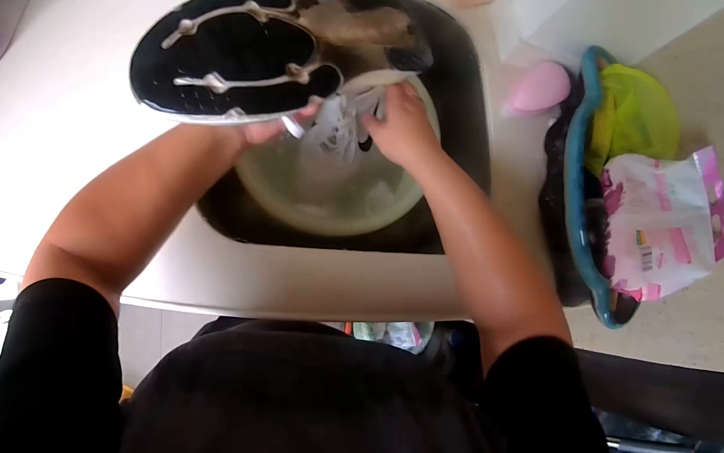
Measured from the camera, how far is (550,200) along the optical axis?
45.5cm

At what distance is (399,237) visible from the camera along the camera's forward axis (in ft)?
2.02

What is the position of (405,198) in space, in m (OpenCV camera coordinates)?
(0.067, -0.043, 0.562)

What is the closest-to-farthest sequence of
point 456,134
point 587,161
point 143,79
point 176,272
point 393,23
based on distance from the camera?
point 143,79, point 393,23, point 176,272, point 587,161, point 456,134

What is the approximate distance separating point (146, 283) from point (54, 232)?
14.7 cm

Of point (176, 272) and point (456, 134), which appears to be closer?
point (176, 272)

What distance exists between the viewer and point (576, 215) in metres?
0.38

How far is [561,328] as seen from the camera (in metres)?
0.29

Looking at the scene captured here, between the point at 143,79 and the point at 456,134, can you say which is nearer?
the point at 143,79

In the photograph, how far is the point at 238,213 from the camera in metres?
0.53

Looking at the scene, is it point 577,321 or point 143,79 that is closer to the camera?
point 143,79

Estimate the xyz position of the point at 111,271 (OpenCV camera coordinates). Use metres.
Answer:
(-0.198, 0.040, 0.243)

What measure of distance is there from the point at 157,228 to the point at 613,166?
53.1 centimetres

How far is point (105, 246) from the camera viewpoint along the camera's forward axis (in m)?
0.23

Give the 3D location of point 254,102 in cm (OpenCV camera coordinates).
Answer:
(-6.8, -7.9, 21.9)

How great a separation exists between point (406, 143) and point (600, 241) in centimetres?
28.9

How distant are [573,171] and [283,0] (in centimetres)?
35.8

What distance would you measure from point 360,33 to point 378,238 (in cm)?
37.7

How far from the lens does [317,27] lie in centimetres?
25.1

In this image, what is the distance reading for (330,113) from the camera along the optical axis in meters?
0.51

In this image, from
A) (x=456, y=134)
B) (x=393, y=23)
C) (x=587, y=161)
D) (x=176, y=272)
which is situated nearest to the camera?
(x=393, y=23)

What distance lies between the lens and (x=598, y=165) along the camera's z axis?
1.494ft

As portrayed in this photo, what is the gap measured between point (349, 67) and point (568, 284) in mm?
401
